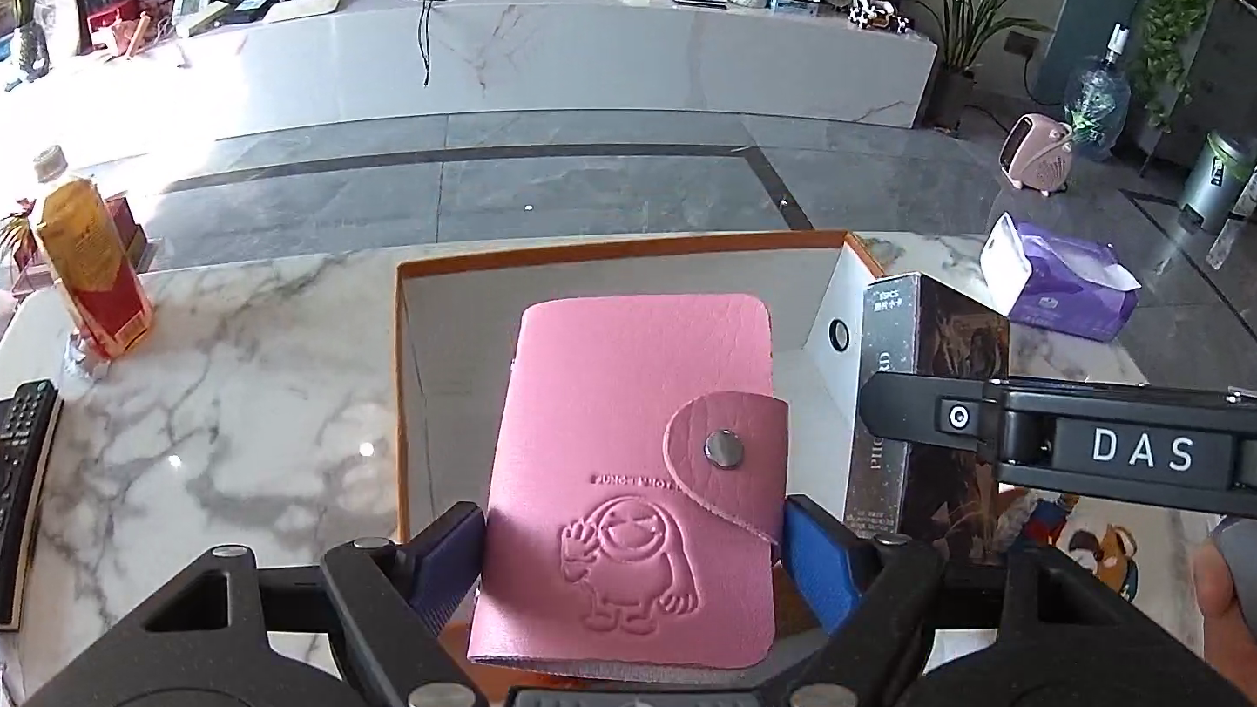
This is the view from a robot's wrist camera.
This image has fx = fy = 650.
### Between the pink card wallet and the open white box, which is at greater depth?
the open white box

### how wide is the pink card wallet, more than 10 centimeters?
no

### How far off is the open white box at pixel x=617, y=270 from the pink card wallet at pixel x=634, y=471?
26.1 centimeters

